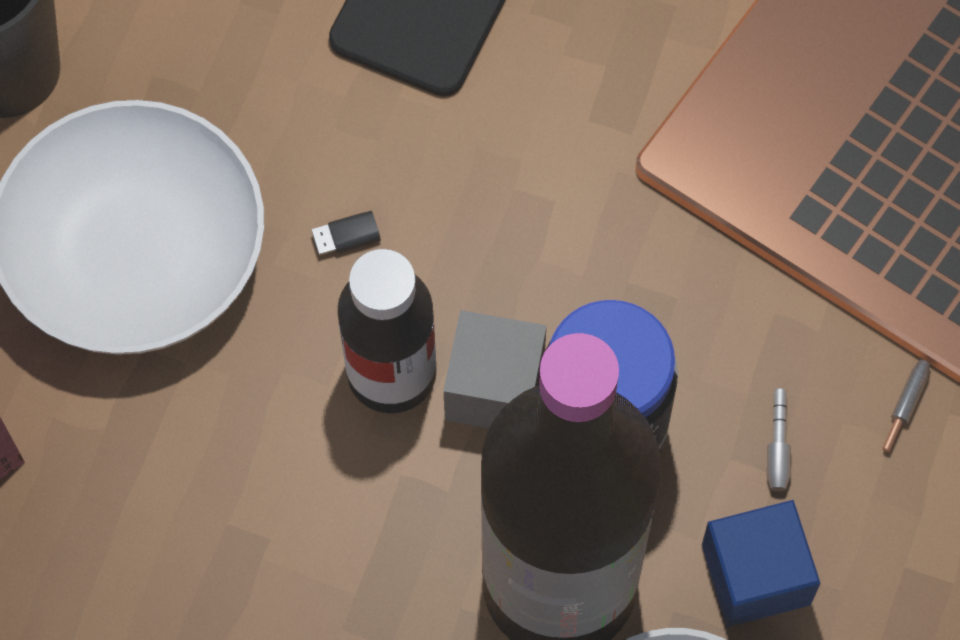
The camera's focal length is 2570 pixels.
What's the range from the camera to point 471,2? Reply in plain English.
It's about 137 cm away.
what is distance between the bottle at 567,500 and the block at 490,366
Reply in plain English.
Roughly 21 cm.
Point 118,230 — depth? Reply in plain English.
It's roughly 132 cm from the lens.
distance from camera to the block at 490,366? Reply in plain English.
It's 126 cm away.
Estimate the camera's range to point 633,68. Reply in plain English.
Its depth is about 136 cm.
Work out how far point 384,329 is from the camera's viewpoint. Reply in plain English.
Approximately 120 cm.
